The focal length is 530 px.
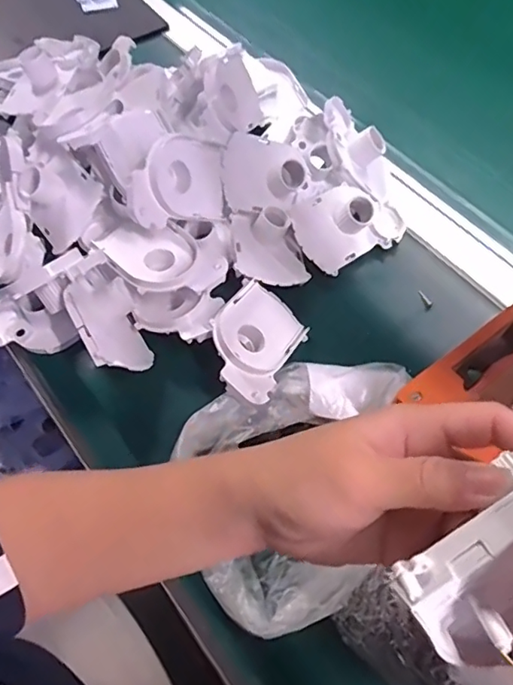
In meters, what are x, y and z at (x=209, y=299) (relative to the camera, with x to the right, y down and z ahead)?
(-0.037, -0.034, 0.422)

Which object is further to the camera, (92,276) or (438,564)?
(92,276)

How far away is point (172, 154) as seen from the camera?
40.6 cm

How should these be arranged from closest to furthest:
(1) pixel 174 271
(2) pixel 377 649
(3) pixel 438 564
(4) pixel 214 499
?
(3) pixel 438 564
(4) pixel 214 499
(2) pixel 377 649
(1) pixel 174 271

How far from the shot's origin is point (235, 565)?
0.341 m

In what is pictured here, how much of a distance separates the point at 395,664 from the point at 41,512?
0.200m

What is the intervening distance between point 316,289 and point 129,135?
204 mm

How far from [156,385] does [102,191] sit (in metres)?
0.164

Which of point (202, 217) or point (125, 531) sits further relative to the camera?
point (202, 217)

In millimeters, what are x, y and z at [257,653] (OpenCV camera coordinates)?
(1, 195, 334)

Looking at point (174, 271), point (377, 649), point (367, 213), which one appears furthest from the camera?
point (367, 213)

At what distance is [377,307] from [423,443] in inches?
10.25

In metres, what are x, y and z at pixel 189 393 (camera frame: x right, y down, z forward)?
(-0.052, 0.039, 0.415)

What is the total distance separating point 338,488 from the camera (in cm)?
20.3

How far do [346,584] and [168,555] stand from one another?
0.391ft

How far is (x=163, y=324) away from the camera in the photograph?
1.369ft

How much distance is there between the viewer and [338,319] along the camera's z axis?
0.452 m

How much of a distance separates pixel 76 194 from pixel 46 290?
9.1 centimetres

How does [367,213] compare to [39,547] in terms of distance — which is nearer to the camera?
[39,547]

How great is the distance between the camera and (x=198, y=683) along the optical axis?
0.440 m

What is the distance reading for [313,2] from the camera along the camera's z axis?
1403 mm

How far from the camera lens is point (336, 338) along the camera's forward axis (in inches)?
17.48

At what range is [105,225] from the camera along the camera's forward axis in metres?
0.448
